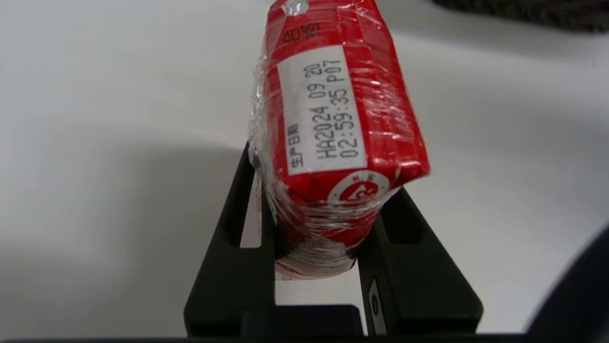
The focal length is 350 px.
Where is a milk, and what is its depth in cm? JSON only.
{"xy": [337, 116], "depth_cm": 7.9}
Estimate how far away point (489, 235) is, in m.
0.157
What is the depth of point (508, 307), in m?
0.142
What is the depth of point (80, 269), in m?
0.144
